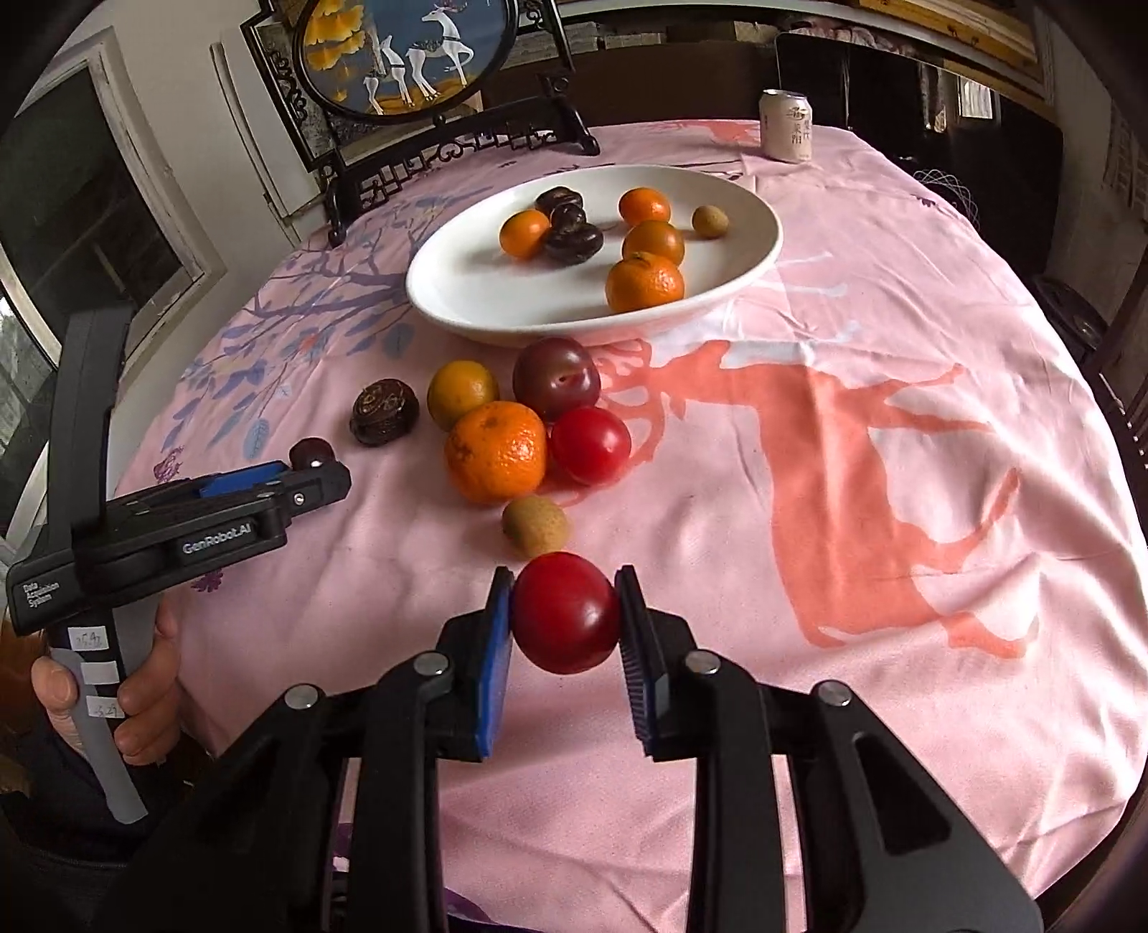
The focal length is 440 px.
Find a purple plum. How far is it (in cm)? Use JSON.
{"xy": [556, 377], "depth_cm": 18.4}
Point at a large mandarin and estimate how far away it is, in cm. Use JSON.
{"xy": [495, 451], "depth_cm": 16.6}
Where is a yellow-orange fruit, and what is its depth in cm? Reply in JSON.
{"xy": [463, 391], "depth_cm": 19.5}
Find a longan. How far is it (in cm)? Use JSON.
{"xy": [535, 527], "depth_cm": 15.7}
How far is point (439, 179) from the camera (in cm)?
54.0
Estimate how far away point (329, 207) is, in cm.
47.5
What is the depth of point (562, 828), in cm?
10.1
